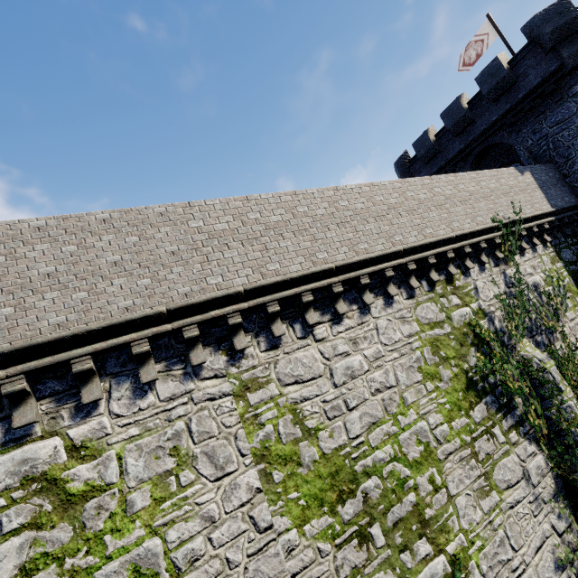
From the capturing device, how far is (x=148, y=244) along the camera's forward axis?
6.41 metres

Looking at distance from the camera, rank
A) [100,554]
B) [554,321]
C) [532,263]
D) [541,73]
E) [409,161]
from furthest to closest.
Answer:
[409,161]
[541,73]
[532,263]
[554,321]
[100,554]

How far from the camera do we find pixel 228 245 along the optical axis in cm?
709

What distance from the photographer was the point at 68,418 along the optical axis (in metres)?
5.35

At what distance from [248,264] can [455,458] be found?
7.74 meters

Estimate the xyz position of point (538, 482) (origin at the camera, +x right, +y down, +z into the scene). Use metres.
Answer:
(7.53, 5.84, 8.72)

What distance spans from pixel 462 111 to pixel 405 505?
20989 millimetres

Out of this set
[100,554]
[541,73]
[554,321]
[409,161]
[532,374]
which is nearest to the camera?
[100,554]

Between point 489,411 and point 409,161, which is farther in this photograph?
point 409,161

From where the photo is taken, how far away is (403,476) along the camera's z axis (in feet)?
23.9

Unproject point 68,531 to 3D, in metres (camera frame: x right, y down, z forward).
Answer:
(-3.72, 4.09, 4.87)

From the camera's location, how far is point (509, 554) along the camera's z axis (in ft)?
25.0

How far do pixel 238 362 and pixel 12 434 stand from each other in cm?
411

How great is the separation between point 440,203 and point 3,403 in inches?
515

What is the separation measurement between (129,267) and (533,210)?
53.1 ft

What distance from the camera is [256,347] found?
7.02m

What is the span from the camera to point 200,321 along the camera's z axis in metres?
6.37

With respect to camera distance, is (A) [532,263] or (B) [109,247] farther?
(A) [532,263]

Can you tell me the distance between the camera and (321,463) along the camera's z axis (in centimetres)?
667

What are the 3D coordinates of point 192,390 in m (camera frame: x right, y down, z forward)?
(-2.07, 2.19, 6.23)

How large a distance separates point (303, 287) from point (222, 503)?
16.3ft

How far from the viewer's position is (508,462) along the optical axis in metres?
8.57

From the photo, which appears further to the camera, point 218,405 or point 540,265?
point 540,265
